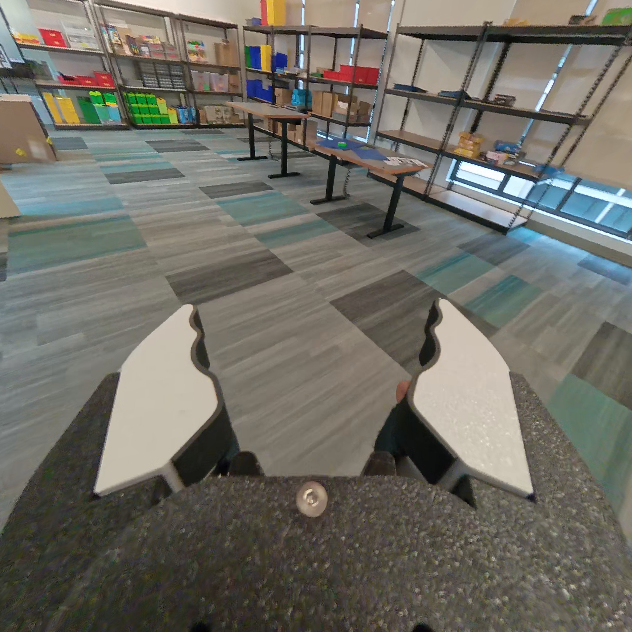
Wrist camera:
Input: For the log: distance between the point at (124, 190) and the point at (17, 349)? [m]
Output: 2.574
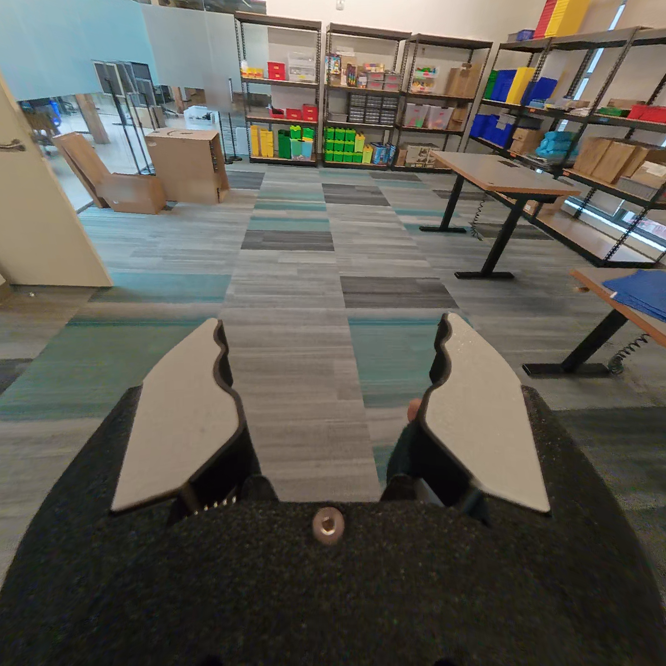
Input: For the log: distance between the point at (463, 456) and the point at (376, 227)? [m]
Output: 3.542
